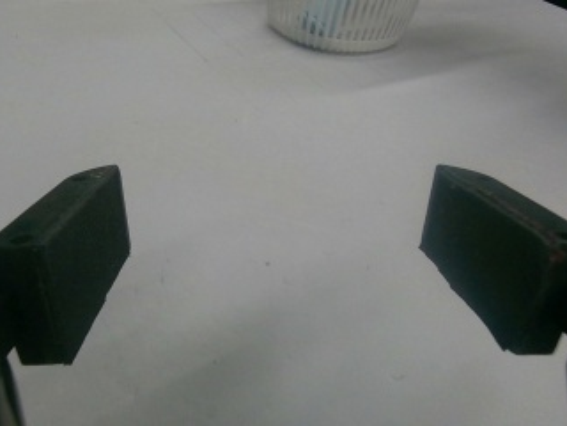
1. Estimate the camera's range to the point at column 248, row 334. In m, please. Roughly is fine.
~0.13m
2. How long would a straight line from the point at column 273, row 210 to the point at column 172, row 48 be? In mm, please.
~171mm
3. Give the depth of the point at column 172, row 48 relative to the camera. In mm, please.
~276mm
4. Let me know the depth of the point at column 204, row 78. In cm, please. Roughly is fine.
~25cm
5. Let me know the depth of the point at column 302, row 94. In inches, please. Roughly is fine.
~10in
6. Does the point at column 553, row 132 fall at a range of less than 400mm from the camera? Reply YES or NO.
YES
